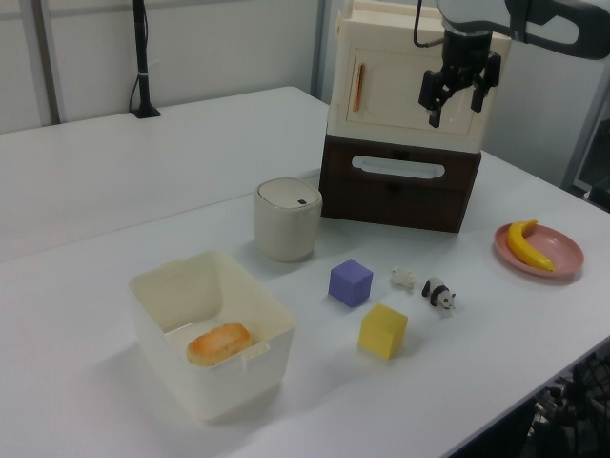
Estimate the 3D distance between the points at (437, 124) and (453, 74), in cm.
9.2
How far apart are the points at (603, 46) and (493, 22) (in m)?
0.141
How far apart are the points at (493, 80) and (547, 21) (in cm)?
35.0
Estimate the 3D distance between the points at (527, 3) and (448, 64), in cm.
27.2
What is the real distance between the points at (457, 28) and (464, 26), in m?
0.017
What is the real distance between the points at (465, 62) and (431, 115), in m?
0.113
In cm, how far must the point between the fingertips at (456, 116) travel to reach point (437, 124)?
5.0
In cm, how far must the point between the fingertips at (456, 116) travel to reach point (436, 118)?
5.3
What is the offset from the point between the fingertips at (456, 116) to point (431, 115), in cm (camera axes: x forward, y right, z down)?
-3.2, -5.1, 0.4
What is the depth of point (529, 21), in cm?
68.5
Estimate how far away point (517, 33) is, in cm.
70.8
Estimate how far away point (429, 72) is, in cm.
95.8
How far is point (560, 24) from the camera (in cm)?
65.6
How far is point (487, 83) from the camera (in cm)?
102.1
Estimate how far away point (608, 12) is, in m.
0.622
